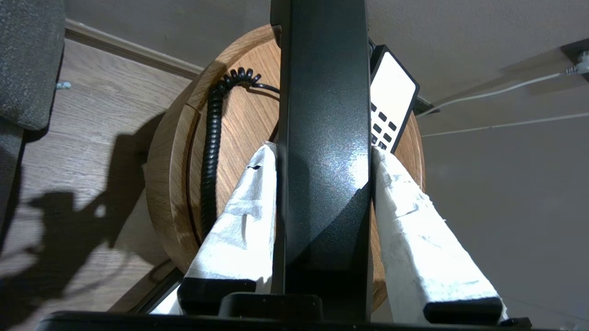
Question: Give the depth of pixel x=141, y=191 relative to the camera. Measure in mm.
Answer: 765 mm

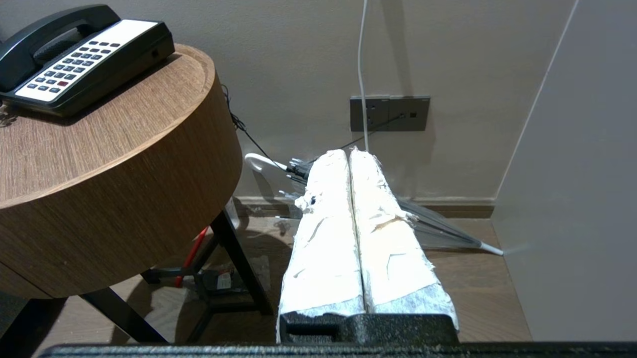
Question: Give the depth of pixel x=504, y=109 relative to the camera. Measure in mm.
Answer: 712 mm

